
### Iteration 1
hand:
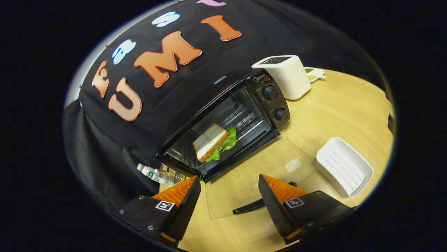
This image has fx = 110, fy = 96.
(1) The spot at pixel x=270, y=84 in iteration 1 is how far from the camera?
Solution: roughly 0.208 m
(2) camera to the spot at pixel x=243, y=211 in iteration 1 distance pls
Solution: roughly 0.177 m

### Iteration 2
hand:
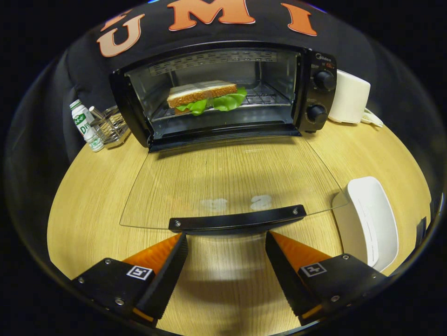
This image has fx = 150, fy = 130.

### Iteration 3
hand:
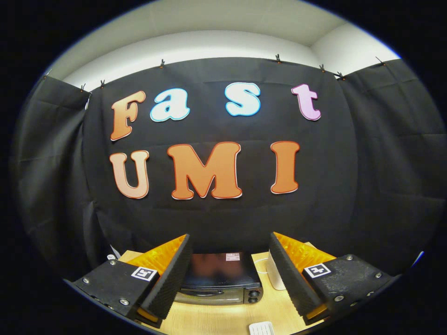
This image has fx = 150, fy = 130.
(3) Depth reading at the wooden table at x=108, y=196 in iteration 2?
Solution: roughly 0.203 m
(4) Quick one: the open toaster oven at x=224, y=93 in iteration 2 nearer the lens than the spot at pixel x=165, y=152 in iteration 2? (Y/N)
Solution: Y
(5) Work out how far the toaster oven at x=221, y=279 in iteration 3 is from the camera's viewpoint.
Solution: roughly 0.323 m
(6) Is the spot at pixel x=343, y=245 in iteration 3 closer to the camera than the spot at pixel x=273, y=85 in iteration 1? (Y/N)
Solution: N
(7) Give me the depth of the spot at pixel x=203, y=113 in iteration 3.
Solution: roughly 0.740 m
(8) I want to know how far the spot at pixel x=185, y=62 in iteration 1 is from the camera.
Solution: roughly 0.509 m
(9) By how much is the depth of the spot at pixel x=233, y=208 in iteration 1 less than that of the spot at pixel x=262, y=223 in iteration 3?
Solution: 0.527 m
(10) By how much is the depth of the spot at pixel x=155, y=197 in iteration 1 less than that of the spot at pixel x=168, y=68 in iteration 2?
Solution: 0.143 m
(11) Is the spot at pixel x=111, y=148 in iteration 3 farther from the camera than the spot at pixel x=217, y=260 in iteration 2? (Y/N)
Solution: Y
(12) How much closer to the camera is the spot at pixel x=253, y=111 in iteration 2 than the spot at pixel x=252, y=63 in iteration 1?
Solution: 0.317 m
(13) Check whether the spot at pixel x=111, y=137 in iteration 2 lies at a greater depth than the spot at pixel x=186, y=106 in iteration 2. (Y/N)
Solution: Y
